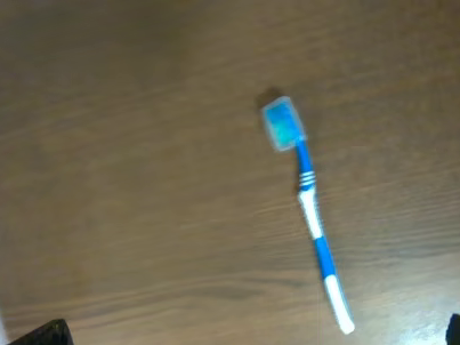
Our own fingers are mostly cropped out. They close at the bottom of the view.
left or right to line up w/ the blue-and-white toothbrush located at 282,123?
Right
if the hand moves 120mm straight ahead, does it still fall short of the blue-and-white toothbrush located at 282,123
Yes
